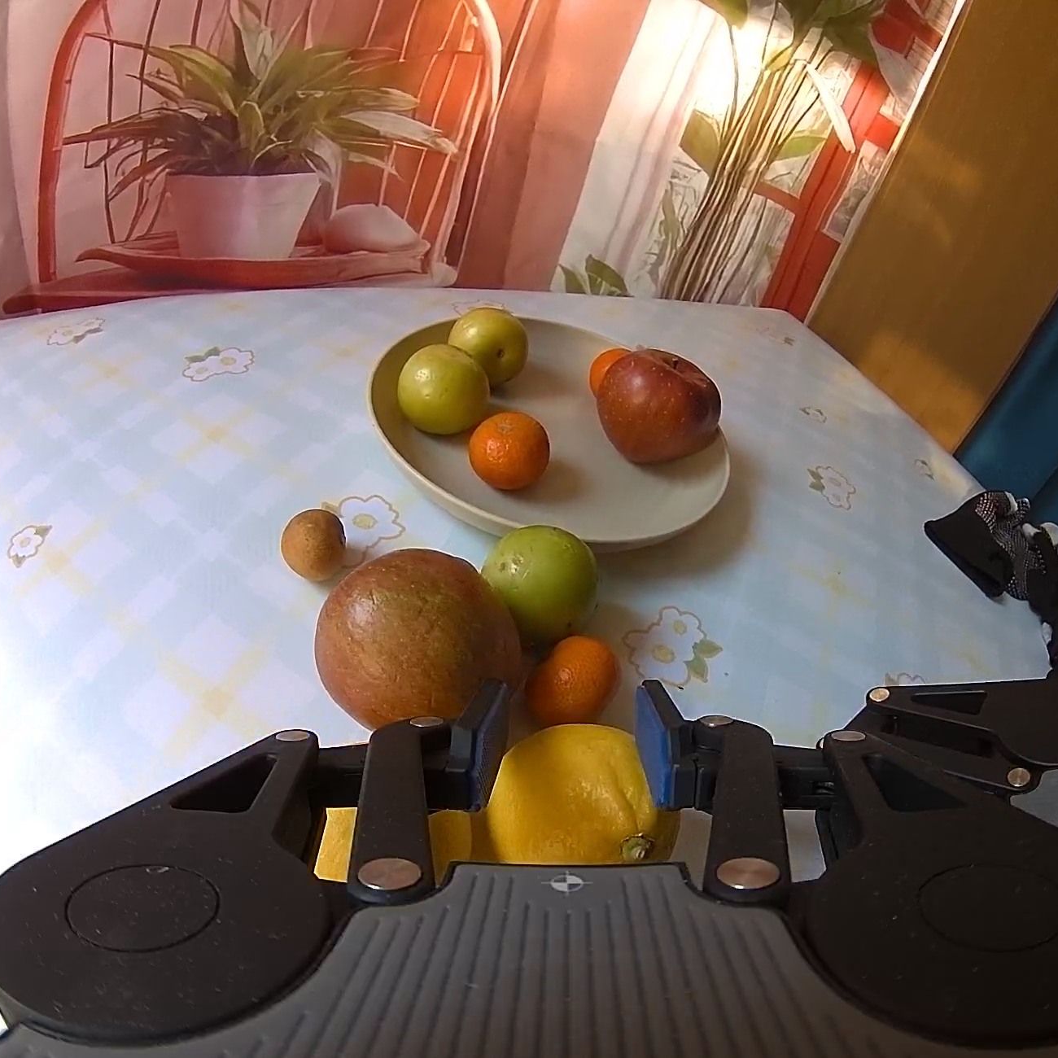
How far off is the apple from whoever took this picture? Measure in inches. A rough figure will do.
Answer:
11
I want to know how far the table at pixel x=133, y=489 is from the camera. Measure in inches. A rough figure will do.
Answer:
9
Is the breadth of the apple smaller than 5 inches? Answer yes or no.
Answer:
yes
